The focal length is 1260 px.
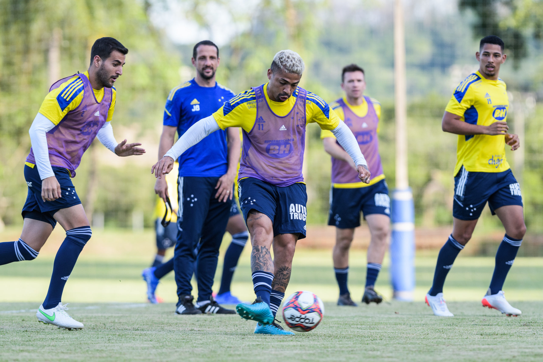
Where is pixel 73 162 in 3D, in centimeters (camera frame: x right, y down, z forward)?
(-156, -15, 998)

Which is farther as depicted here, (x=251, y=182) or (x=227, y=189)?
(x=227, y=189)

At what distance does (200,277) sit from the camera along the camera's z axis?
1251 cm

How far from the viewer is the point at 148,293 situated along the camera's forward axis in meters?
16.2

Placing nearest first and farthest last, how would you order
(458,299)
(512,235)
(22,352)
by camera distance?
(22,352)
(512,235)
(458,299)

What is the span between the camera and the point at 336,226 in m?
16.0

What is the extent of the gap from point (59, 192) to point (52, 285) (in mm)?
712

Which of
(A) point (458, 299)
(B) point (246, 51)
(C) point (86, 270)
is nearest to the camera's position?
(A) point (458, 299)

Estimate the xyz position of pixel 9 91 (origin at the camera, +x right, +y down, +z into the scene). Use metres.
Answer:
(-11.27, -3.87, 54.31)

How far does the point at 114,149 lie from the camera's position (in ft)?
34.7

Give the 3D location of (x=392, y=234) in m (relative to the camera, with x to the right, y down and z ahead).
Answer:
(1.97, 0.87, 20.64)

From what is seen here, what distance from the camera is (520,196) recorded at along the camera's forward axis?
11656mm

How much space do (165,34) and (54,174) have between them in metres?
52.1

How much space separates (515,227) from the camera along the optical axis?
11.7 m

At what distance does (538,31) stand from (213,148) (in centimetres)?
3454

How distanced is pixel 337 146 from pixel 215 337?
7.26 meters

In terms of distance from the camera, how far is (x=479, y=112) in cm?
1203

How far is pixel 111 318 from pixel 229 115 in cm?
262

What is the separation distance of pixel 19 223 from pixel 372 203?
2436 inches

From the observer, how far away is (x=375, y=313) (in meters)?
12.6

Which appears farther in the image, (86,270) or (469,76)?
(86,270)

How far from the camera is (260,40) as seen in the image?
61000mm

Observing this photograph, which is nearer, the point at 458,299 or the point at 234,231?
the point at 234,231
